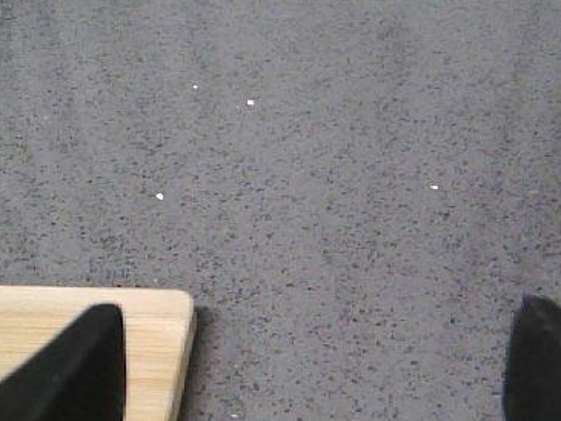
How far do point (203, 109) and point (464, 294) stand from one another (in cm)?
21.2

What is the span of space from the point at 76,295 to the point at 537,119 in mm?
298

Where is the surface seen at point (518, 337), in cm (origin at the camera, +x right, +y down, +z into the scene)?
(3.4, 1.8, 10.9)

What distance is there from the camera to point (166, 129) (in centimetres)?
47.1

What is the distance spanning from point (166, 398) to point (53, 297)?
7.8 cm

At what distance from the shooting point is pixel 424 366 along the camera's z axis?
33.6 centimetres

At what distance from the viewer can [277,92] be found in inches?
19.63

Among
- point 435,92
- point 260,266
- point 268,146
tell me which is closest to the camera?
point 260,266

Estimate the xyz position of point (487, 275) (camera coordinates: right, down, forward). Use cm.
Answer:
(10.3, 3.3, 37.4)

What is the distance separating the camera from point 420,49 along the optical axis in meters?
0.537

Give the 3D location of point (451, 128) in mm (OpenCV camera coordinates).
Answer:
(107, -51, 465)

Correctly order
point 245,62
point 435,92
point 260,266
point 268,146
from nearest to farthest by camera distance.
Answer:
point 260,266
point 268,146
point 435,92
point 245,62

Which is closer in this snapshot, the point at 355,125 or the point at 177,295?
the point at 177,295

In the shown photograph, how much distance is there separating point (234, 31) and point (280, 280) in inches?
9.95

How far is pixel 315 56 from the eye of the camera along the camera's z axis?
532mm

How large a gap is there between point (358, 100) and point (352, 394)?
0.223 meters

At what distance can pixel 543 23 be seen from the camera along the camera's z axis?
560 millimetres

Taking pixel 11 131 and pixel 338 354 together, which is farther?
pixel 11 131

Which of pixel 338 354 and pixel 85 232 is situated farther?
pixel 85 232

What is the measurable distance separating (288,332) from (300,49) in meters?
0.255

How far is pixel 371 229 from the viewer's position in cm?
40.0

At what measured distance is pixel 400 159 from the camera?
0.444 meters

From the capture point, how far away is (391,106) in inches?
19.03
